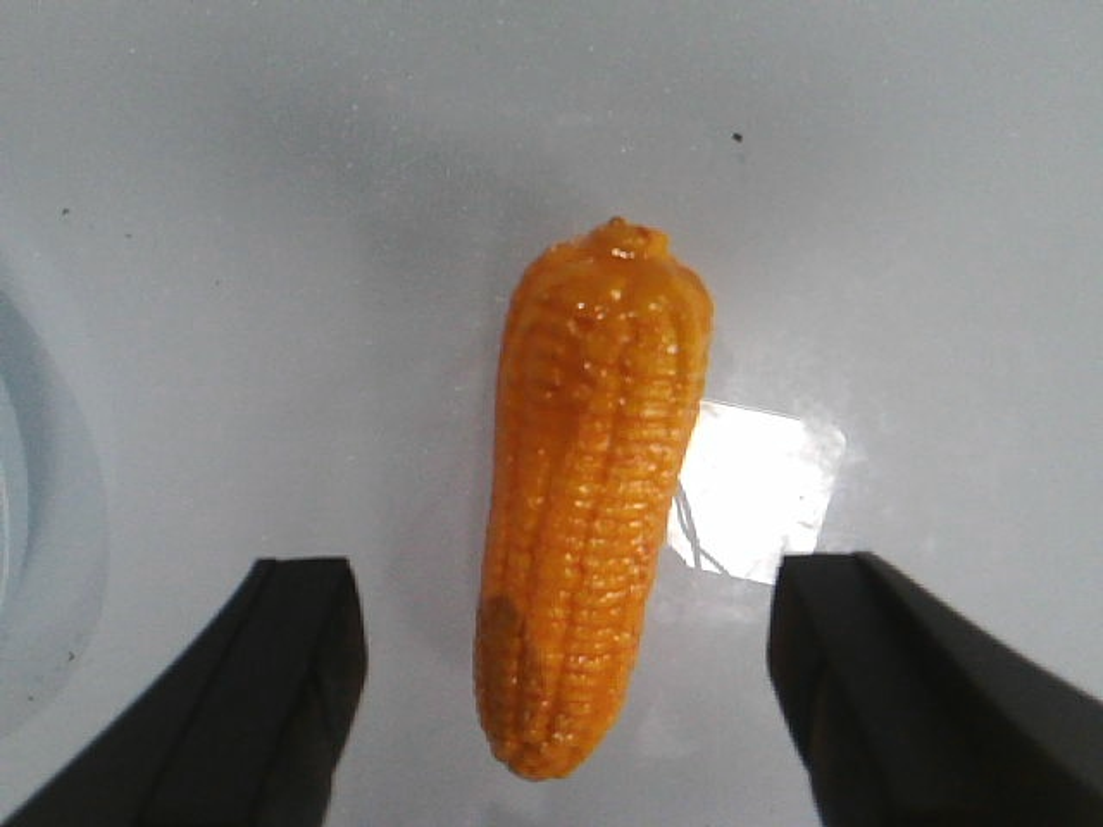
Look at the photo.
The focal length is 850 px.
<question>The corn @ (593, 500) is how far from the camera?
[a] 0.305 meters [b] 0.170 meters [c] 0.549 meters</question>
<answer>[b]</answer>
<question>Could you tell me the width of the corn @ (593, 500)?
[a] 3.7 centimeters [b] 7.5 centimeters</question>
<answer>[a]</answer>
